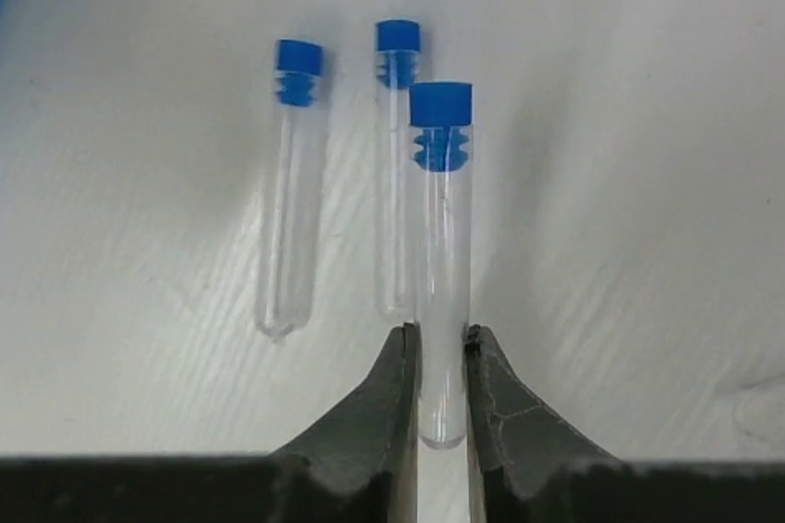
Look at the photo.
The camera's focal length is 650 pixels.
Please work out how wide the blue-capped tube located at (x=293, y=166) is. 0.7 inches
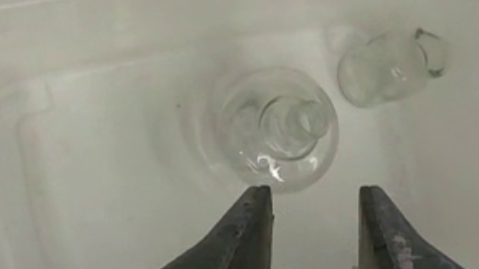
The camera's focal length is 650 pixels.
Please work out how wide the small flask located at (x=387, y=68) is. 1.8 inches
